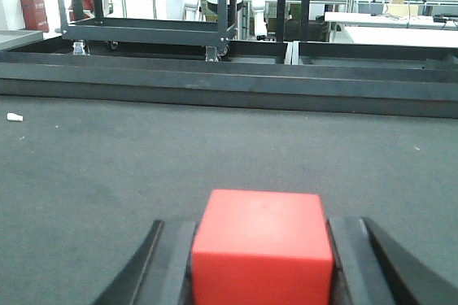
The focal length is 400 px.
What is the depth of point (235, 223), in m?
0.10
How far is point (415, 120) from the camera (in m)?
0.87
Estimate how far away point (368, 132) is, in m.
0.81
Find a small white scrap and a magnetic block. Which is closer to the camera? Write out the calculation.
Small white scrap: pixel (11, 117), depth ≈ 83.4 cm
Magnetic block: pixel (263, 259), depth ≈ 9.4 cm
Compare the depths: 9.4 < 83.4
Answer: magnetic block
